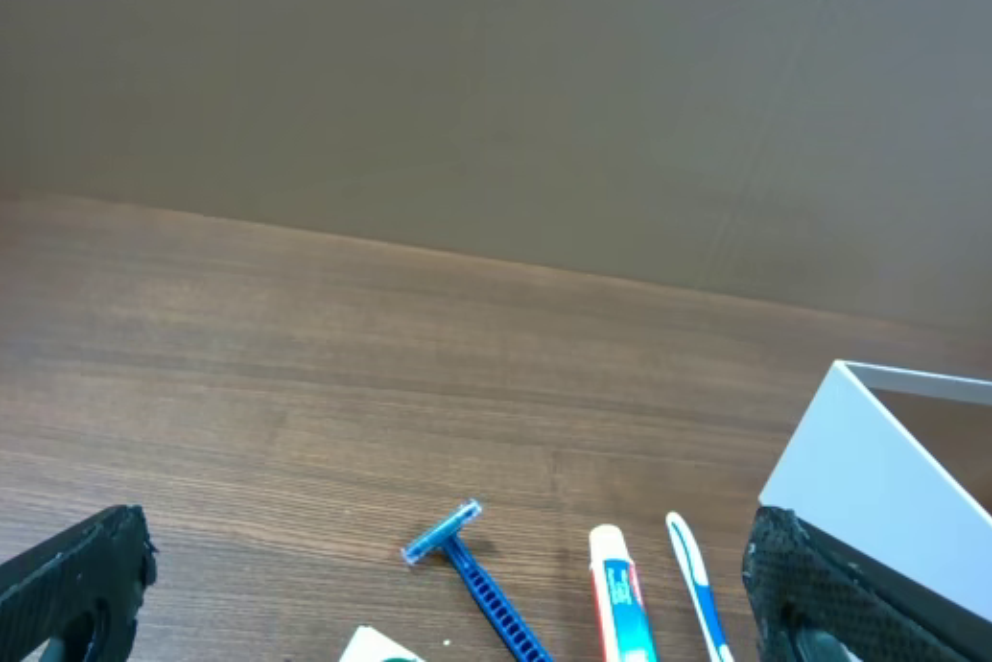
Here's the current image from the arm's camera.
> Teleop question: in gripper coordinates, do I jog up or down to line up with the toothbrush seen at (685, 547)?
down
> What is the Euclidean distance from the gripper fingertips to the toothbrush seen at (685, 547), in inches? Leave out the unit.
10.4
